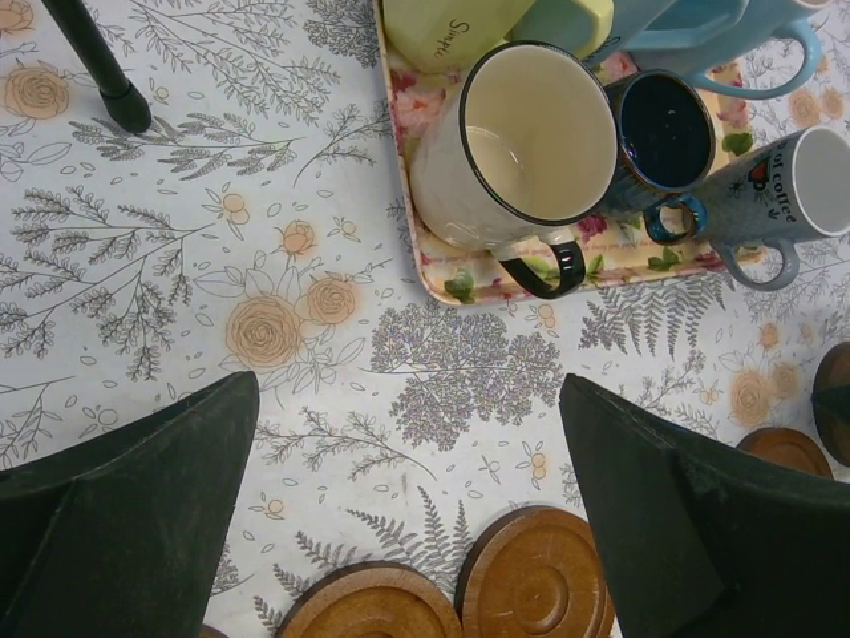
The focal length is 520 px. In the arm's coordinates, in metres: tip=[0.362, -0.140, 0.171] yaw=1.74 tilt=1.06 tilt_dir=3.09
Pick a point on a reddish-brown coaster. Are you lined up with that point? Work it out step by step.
Reddish-brown coaster: at (784, 445)
Spot straight below the gripper: (312, 391)
Error right in the picture ≈ 0.361 m
Error up in the picture ≈ -0.038 m
Picture right, in the arm's axes = (cos(yaw), sin(yaw)) = (cos(1.74), sin(1.74)) = (-0.168, 0.986)
Picture up, in the arm's axes = (-sin(yaw), cos(yaw)) = (-0.986, -0.168)
Move = error right × picture right + error up × picture up = 0.361 × (-0.168, 0.986) + (-0.038) × (-0.986, -0.168) = (-0.023, 0.362) m
Target = tip + move = (0.362, -0.140) + (-0.023, 0.362) = (0.339, 0.222) m
Length of the move = √((-0.023)² + 0.362²) = 0.363 m
Lined up (within 0.02 m)? 0.363 ≥ 0.02, so no
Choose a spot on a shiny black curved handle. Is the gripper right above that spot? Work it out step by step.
Shiny black curved handle: at (567, 253)
Spot straight below the gripper: (312, 391)
Error right in the picture ≈ 0.107 m
Error up in the picture ≈ 0.067 m
Picture right, in the arm's axes = (cos(yaw), sin(yaw)) = (cos(1.74), sin(1.74)) = (-0.168, 0.986)
Picture up, in the arm's axes = (-sin(yaw), cos(yaw)) = (-0.986, -0.168)
Move = error right × picture right + error up × picture up = 0.107 × (-0.168, 0.986) + 0.067 × (-0.986, -0.168) = (-0.084, 0.094) m
Target = tip + move = (0.362, -0.140) + (-0.084, 0.094) = (0.278, -0.046) m
Length of the move = √((-0.084)² + 0.094²) = 0.126 m
Lined up (within 0.02 m)? 0.126 ≥ 0.02, so no
